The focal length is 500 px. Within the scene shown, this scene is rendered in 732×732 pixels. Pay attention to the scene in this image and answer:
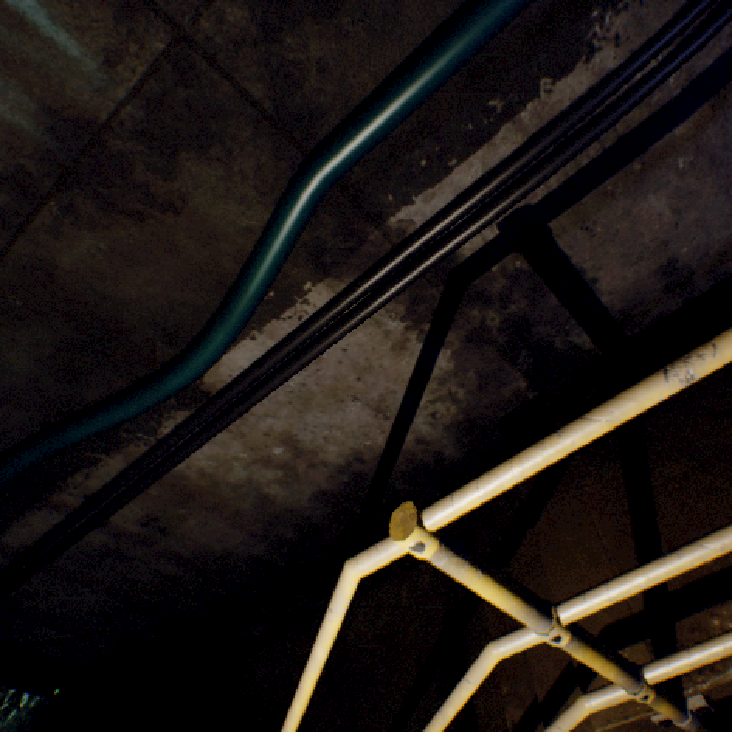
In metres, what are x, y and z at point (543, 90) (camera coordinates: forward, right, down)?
(1.71, 0.66, -1.02)

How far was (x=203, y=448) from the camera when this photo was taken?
2879 millimetres

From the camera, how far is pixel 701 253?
2.13m

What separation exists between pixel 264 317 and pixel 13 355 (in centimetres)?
117

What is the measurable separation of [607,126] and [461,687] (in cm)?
187

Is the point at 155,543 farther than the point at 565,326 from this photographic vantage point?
Yes

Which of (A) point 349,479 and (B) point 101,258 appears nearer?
(B) point 101,258

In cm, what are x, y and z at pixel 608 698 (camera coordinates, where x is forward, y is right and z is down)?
(144, 68, 92)

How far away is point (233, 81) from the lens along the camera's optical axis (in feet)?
5.44

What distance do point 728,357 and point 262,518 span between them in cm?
298

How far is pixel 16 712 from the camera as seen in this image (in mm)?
5025

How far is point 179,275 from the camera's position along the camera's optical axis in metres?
2.17

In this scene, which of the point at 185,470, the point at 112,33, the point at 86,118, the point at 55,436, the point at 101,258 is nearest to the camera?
the point at 112,33

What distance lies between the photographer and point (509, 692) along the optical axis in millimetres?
2250

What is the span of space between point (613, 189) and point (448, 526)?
7.14 feet

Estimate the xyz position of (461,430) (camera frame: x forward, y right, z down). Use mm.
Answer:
(2814, 545, 351)

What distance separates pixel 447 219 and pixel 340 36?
753mm

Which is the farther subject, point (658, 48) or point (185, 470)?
point (185, 470)

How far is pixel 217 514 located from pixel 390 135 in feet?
8.20

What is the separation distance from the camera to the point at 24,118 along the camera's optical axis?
1.66 metres

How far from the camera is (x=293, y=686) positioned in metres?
3.66

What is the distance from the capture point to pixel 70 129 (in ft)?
5.62

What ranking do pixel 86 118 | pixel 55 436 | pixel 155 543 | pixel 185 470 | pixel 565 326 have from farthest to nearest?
pixel 155 543 > pixel 185 470 > pixel 55 436 > pixel 565 326 > pixel 86 118
